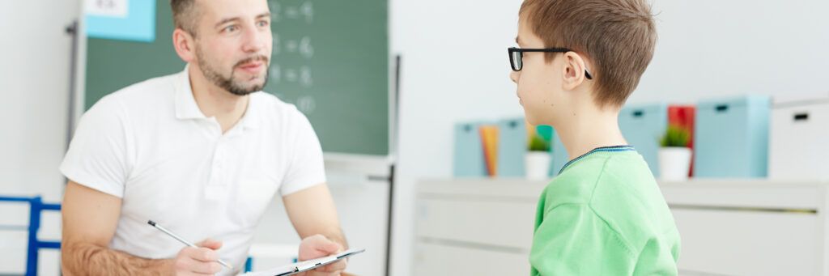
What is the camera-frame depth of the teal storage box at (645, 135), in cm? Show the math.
Edges: (655, 103), (655, 176)
Actual size across the view ≈ 24.5 cm
Apparent size = 176 − 103 = 73 px
Focal length ≈ 860 px
Distance = focal length × actual size / apparent size = 860 × 24.5 / 73 = 288.6 cm
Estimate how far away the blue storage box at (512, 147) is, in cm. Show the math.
Edges: (513, 118), (512, 177)
Actual size across the view ≈ 23.8 cm
Apparent size = √((513 − 512)² + (177 − 118)²) = 59 px
Distance = focal length × actual size / apparent size = 860 × 23.8 / 59 = 346.9 cm
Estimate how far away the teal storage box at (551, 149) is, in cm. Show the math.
Edges: (537, 125), (555, 174)
Actual size across the view ≈ 19.6 cm
Apparent size = √((555 − 537)² + (174 − 125)²) = 52 px
Distance = focal length × actual size / apparent size = 860 × 19.6 / 52 = 324.2 cm
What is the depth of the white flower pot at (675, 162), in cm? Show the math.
Edges: (675, 147), (675, 181)
Actual size across the view ≈ 10.7 cm
Apparent size = 181 − 147 = 34 px
Distance = focal length × actual size / apparent size = 860 × 10.7 / 34 = 270.6 cm
